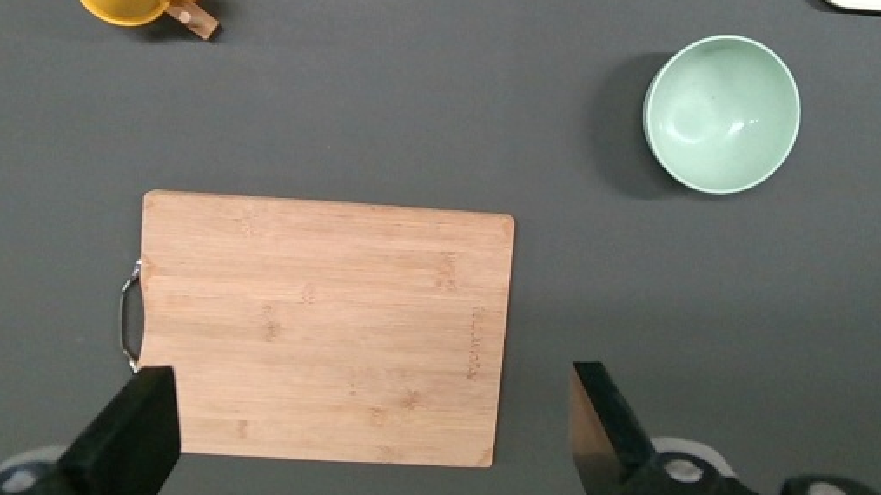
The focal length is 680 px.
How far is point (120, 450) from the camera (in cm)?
12.2
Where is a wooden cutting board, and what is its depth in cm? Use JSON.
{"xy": [334, 332], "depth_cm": 61.4}
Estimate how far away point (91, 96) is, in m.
0.598
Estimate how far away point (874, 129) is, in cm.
63.4
